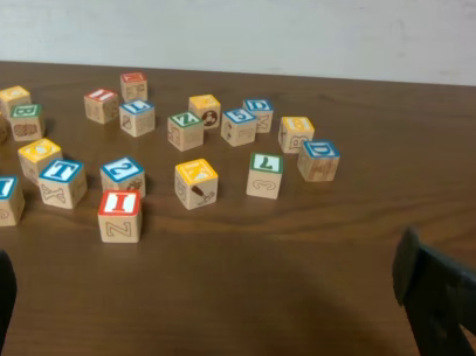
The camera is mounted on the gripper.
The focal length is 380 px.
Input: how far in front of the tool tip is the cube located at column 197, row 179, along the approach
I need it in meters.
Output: 0.214 meters more.
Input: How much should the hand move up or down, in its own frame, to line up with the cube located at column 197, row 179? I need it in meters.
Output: In the end effector's frame, the vertical correction needed to align with the cube located at column 197, row 179 is 0.093 meters down.
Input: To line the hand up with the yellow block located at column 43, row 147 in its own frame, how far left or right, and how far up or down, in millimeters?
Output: You'd move 149 millimeters to the left and 80 millimeters down.
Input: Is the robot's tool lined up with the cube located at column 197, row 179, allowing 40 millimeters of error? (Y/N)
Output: N
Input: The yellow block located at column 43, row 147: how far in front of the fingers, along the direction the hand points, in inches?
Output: 9.9 inches more.
